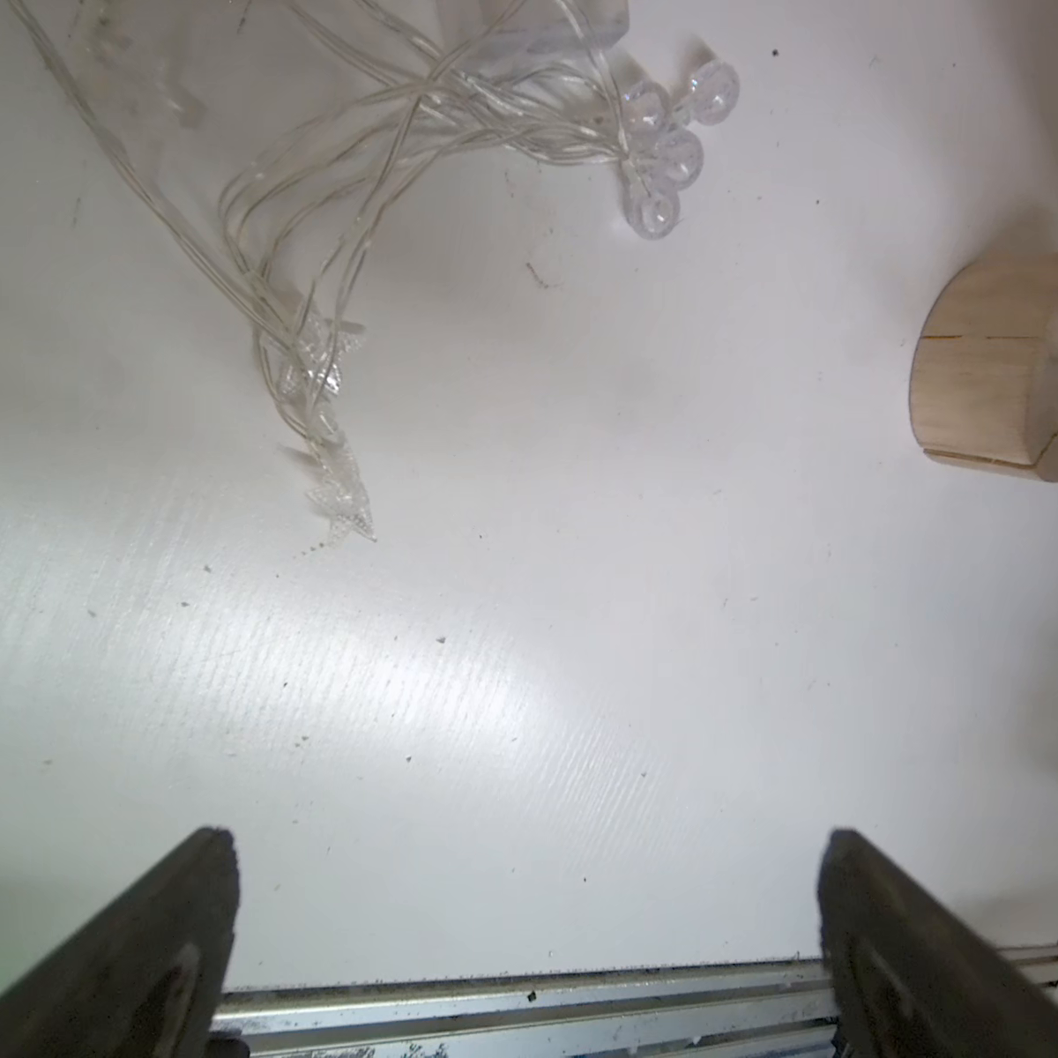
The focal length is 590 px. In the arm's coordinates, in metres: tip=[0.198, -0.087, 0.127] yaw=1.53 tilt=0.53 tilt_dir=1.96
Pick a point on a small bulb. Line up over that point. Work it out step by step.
Small bulb: at (716, 85)
Spot straight below the gripper: (365, 607)
Error right in the picture ≈ 0.128 m
Error up in the picture ≈ 0.158 m
Picture right, in the arm's axes = (cos(yaw), sin(yaw)) = (cos(1.53), sin(1.53)) = (0.041, 0.999)
Picture up, in the arm's axes = (-sin(yaw), cos(yaw)) = (-0.999, 0.041)
Move = error right * picture right + error up * picture up = 0.128 * (0.041, 0.999) + 0.158 * (-0.999, 0.041) = (-0.153, 0.134) m
New position = tip + move = (0.198, -0.087) + (-0.153, 0.134) = (0.045, 0.047) m
Length of the move = sqrt((-0.153)^2 + 0.134^2) = 0.203 m
Lined up to begin with (within 0.02 m)? 0.203 >= 0.02, so no
